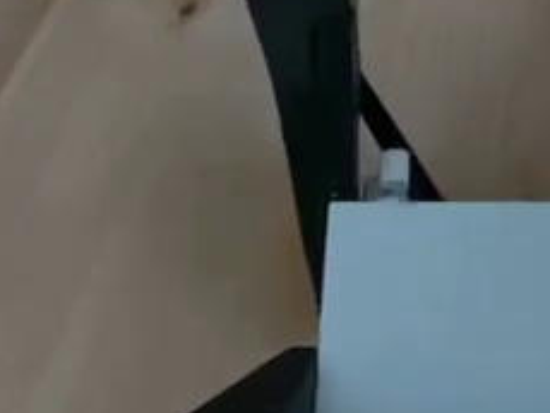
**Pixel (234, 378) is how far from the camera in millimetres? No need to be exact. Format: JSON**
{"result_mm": 164}

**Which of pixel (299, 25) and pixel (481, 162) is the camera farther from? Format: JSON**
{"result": "pixel (481, 162)"}

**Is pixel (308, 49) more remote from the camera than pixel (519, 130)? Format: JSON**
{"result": false}

